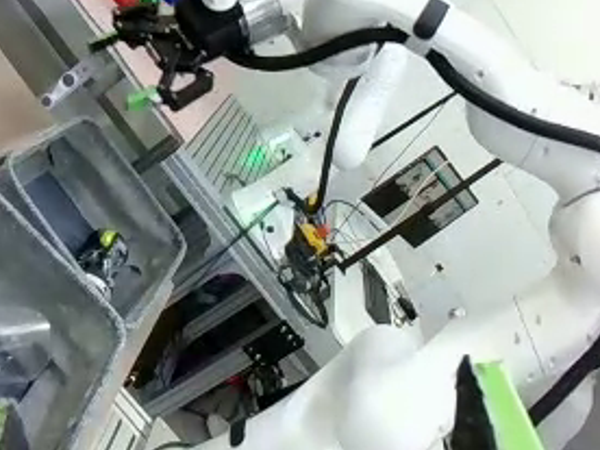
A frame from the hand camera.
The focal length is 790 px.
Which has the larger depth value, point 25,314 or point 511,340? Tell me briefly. Point 511,340.
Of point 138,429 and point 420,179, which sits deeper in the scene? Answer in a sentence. Point 420,179, it's more distant.
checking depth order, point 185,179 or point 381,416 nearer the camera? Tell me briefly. Looks like point 381,416.
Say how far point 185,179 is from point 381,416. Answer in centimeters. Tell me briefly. roughly 119.3 centimeters
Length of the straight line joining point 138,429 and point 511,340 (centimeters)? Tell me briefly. roughly 53.4 centimeters
